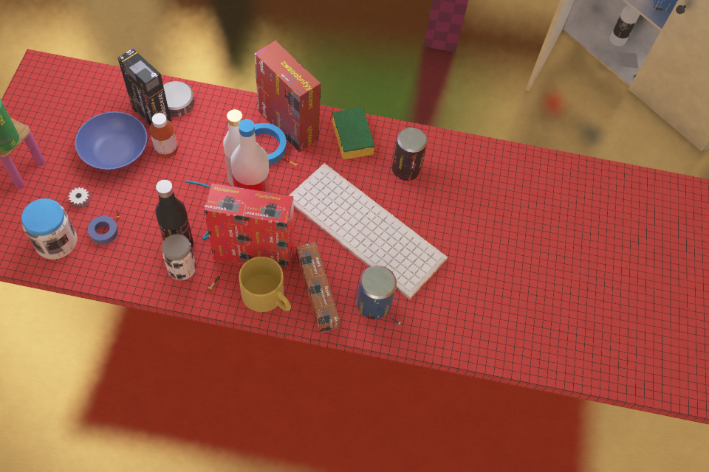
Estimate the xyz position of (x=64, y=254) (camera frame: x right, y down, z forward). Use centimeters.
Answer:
(-60.7, 3.8, 169.8)

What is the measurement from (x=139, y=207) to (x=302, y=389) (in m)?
0.77

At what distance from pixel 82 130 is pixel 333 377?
0.97 metres

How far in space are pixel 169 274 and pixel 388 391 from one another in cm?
84.3

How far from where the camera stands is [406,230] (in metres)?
1.77

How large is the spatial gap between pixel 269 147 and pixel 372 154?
23.8 cm

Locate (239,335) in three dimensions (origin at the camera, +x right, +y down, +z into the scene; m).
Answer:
(-0.331, 0.289, 2.341)

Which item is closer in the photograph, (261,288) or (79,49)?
(261,288)

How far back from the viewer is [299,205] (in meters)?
1.79

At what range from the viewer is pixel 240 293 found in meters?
1.70

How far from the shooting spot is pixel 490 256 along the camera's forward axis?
177.6cm

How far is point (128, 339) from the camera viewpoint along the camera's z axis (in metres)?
2.31

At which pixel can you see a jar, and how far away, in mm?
(49, 228), 1613 mm

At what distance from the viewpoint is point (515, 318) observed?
5.603 ft

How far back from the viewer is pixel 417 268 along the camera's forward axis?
5.678 ft

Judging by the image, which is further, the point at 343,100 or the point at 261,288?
the point at 343,100

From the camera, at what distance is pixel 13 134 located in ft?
5.44

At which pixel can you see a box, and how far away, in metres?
(249,225), 1.573 metres

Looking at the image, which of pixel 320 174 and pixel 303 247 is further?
pixel 320 174
